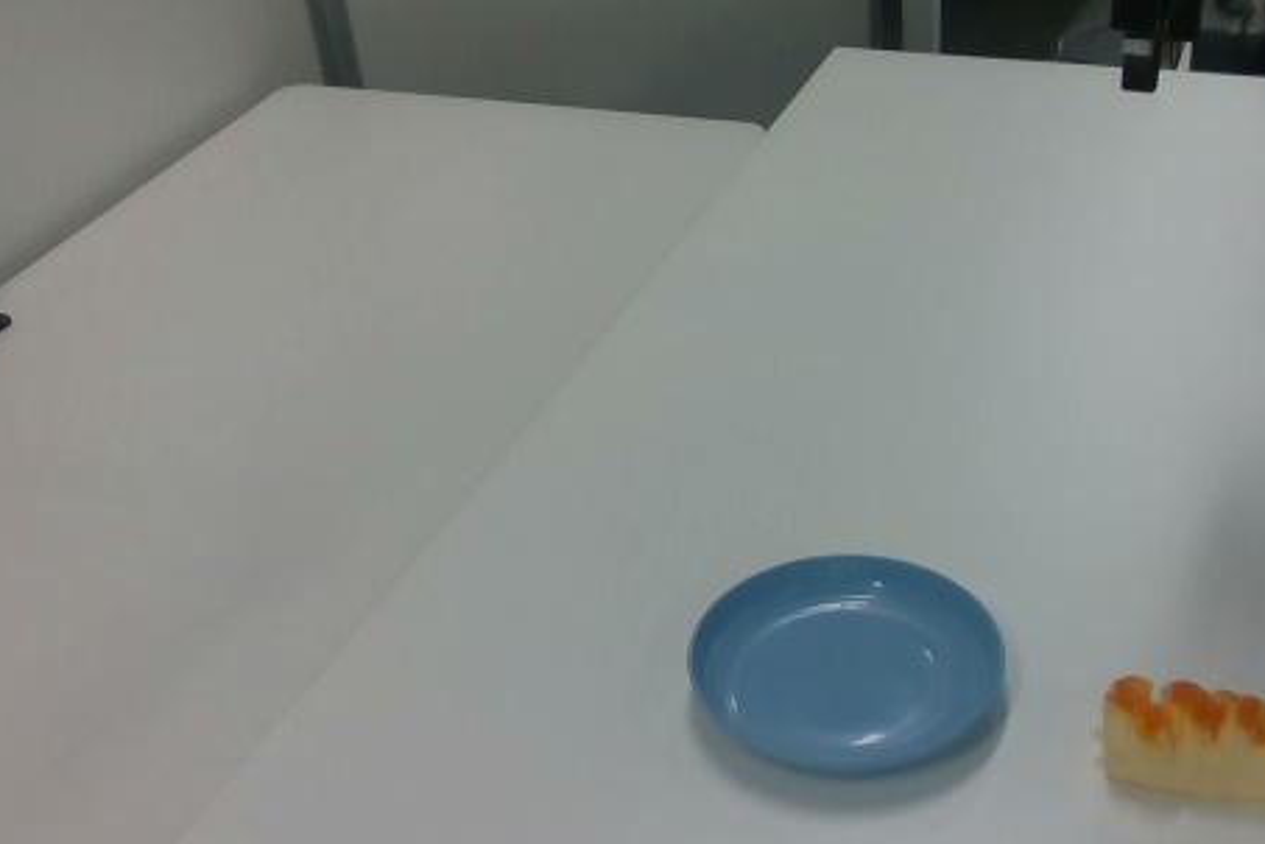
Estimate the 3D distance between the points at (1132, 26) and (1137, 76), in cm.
4.3
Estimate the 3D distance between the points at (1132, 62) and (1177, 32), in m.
0.101
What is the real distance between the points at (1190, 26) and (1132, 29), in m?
0.123
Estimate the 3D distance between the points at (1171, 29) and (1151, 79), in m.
0.094
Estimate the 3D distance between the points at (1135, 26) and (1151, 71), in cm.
4.4
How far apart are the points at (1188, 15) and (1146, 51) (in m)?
0.101
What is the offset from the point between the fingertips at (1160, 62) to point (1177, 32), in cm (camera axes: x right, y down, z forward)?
1.8, -2.8, 2.8
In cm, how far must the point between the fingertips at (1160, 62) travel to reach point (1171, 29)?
4.4
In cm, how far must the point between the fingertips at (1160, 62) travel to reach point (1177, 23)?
4.5
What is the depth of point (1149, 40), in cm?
102.8
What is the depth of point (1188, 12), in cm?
111.0
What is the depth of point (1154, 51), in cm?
103.8
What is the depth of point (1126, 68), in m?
1.045
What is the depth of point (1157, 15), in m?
1.009
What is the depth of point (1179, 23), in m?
1.116
